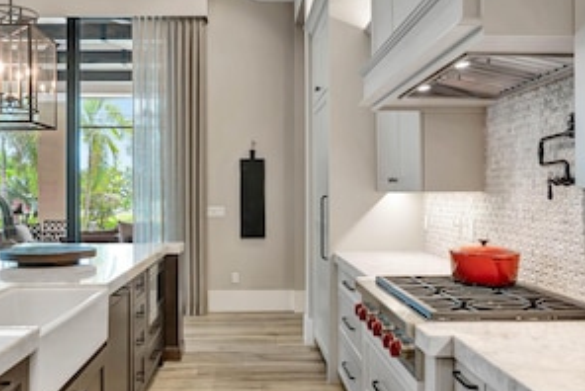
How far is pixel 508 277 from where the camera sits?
2299 mm

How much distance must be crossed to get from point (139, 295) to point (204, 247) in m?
2.95

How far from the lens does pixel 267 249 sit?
666cm

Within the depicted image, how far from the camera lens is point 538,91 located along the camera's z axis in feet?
7.71

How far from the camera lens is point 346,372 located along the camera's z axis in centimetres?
342

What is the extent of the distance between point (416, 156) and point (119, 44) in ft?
15.2

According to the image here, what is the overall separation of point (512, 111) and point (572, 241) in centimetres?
71

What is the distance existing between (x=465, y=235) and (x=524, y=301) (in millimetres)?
1178

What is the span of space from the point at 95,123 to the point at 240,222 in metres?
1.90

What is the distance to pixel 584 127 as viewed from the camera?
5.04 feet

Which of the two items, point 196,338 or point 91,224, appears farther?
point 91,224

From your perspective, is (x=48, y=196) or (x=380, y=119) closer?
(x=380, y=119)

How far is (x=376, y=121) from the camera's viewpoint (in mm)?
3965

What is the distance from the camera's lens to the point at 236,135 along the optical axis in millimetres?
6642

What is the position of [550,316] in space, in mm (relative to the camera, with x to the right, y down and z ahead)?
(729, 344, 1760)

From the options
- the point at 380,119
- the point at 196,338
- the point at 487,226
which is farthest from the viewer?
the point at 196,338

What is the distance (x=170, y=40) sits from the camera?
6481 millimetres

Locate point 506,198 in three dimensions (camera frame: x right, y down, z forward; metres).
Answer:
(0.93, 0.01, 2.69)

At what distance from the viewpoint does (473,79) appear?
230cm

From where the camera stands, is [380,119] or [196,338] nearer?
[380,119]

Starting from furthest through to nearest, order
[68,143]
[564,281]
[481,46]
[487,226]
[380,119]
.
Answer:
[68,143] → [380,119] → [487,226] → [564,281] → [481,46]

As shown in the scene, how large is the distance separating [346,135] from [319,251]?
1005mm

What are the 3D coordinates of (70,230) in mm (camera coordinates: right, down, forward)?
(-2395, 370, 6543)
